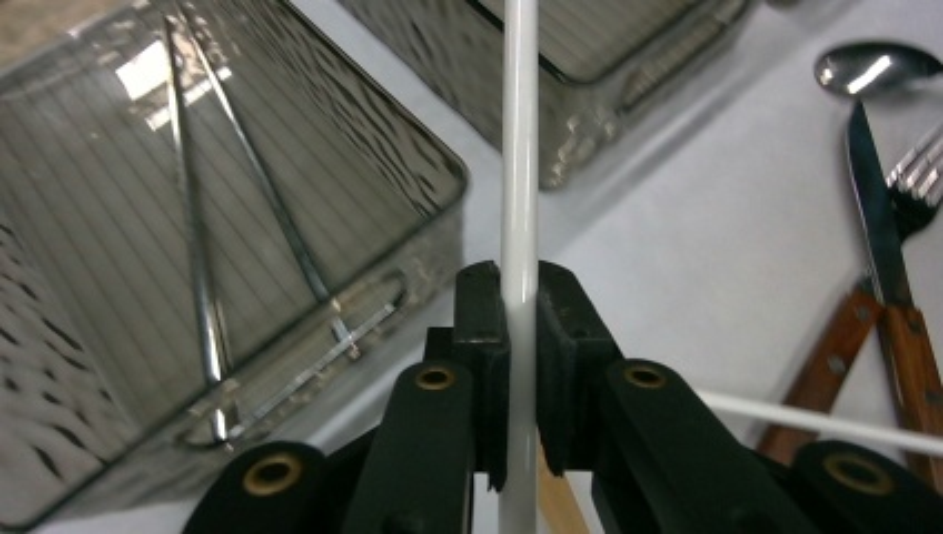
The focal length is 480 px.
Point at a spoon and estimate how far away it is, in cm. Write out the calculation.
Pixel: (872, 67)
Opposite edges: (878, 43), (878, 92)
Apparent span = 92 - 43 = 49 px
Physical span ~ 2.6 cm
Depth = focal length * physical span / apparent span = 480 * 2.6 / 49 = 25.5 cm
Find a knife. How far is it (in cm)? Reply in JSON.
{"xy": [908, 359], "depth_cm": 19.2}
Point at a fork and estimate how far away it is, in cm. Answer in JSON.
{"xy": [915, 183], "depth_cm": 22.9}
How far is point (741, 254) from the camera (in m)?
0.221
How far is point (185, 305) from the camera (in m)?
0.213
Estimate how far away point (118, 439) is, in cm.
18.5
